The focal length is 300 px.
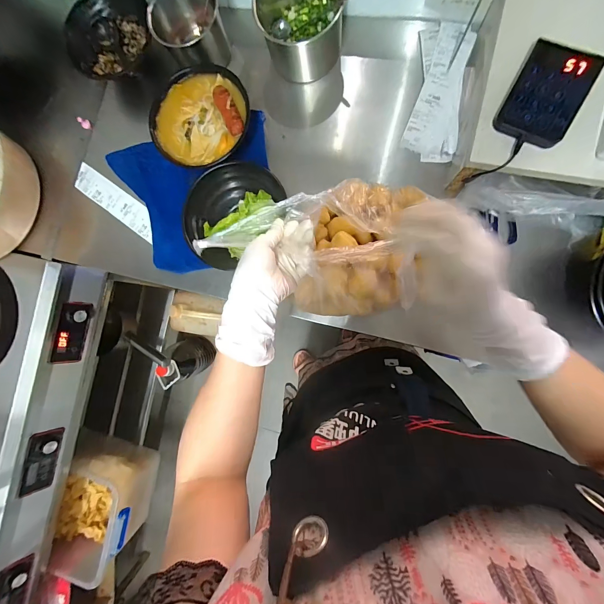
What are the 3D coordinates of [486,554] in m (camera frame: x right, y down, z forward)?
(0.100, 0.137, 0.170)

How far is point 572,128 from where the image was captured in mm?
398

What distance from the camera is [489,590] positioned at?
15.4 centimetres

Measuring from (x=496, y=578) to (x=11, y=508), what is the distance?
1.019 m

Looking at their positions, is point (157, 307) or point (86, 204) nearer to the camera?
point (86, 204)

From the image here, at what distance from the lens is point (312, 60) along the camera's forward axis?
0.553 m

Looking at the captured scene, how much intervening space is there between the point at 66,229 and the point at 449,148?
81.9 cm

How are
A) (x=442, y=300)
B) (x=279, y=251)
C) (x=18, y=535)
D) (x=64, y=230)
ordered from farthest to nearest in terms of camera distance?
(x=18, y=535) → (x=64, y=230) → (x=279, y=251) → (x=442, y=300)

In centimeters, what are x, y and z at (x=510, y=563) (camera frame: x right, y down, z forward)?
(10.9, 13.7, 16.5)

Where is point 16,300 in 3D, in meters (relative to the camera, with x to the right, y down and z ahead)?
(-0.647, -0.006, 0.646)

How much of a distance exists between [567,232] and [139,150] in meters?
0.834

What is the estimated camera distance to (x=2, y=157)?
1.783 feet

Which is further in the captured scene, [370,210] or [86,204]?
[86,204]

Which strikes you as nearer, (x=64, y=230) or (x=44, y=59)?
(x=64, y=230)

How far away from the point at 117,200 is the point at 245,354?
51.9 centimetres

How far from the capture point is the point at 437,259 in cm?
24.4

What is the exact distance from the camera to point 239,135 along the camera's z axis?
20.36 inches

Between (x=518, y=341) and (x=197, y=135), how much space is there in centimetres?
58.0

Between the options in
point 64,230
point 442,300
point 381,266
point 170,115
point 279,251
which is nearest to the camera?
point 442,300

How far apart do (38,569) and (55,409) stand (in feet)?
1.487

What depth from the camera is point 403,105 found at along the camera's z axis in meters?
0.664

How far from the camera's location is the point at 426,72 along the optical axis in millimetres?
521

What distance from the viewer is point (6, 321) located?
2.161 feet
